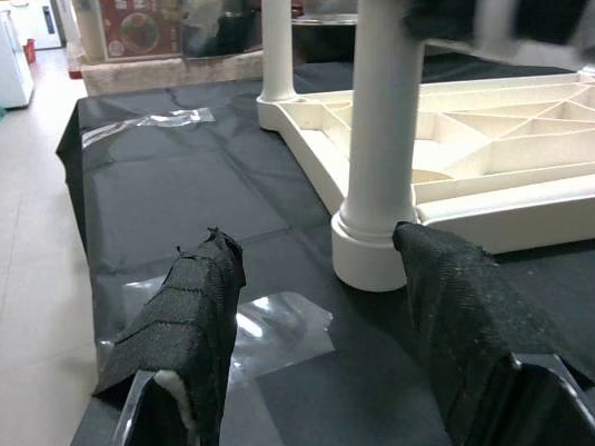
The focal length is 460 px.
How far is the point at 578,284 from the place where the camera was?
0.269 meters

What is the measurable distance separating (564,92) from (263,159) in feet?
1.251

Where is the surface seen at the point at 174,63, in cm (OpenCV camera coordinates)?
(-30.3, -39.0, 109.0)

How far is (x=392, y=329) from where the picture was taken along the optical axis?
242mm

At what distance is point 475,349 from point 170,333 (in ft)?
0.149

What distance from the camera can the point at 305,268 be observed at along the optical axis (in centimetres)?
29.3

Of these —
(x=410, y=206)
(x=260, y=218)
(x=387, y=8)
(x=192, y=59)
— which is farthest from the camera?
(x=192, y=59)

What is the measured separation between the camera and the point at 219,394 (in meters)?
0.080

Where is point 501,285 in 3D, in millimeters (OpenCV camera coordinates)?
(33, 10, 75)

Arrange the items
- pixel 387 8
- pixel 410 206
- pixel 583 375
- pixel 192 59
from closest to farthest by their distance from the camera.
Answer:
pixel 583 375 → pixel 387 8 → pixel 410 206 → pixel 192 59

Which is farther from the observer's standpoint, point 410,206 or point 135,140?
point 135,140

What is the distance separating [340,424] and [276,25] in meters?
0.402

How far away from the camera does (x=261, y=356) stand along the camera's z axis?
0.228 meters

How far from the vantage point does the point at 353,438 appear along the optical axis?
18.7 cm

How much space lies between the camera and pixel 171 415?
0.210 ft

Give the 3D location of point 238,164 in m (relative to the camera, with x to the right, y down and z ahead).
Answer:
(-0.059, -0.059, 0.453)

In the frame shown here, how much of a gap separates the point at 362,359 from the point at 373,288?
0.172 feet

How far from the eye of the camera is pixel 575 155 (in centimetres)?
38.0

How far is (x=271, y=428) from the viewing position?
0.192m

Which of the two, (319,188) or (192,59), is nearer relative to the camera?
(319,188)

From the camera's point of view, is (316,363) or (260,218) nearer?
(316,363)

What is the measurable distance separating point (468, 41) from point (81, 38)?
3.615 ft

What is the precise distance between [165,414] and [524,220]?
0.892 feet
